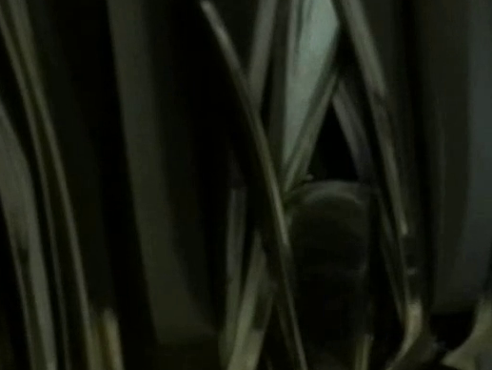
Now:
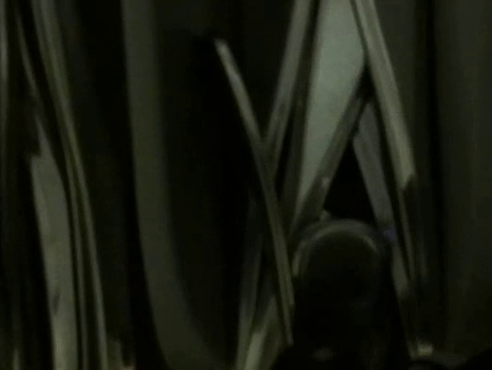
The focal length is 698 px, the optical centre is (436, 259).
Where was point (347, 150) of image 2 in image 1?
[329, 109]
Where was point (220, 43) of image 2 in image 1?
[203, 0]
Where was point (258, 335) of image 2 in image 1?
[248, 299]
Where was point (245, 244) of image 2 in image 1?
[228, 209]
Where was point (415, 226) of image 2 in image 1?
[400, 185]
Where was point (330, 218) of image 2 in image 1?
[317, 180]
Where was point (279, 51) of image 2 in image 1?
[253, 6]
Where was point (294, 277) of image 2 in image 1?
[283, 241]
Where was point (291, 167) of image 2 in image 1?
[274, 128]
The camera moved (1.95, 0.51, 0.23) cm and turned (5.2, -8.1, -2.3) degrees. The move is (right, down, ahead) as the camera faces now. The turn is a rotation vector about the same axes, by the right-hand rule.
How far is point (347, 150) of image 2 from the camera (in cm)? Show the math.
Match in image 1: (329, 109)
Lens distortion: small
Corrected for the turn = (329, 109) rotated by (-5.2, 8.1, 2.3) degrees = (434, 173)
Shift in x = 434 − 347 = 87 px
Pixels from centre = 434 − 436 = -2 px
Depth = (focal length × move right − pixels from centre × move ahead) / shift = (698 × 1.95 − (-2) × 0.23) / 87 = (1361.1 − (-0.46)) / 87 = 1361.56 / 87 = 15.7 cm
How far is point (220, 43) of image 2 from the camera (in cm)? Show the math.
Match in image 1: (203, 0)
Lens distortion: small
Corrected for the turn = (203, 0) rotated by (-5.2, 8.1, 2.3) degrees = (322, 71)
Shift in x = 322 − 220 = 102 px
Pixels from centre = 322 − 436 = -114 px
Depth = (focal length × move right − pixels from centre × move ahead) / shift = (698 × 1.95 − (-114) × 0.23) / 102 = (1361.1 − (-26.22)) / 102 = 1387.32 / 102 = 13.6 cm
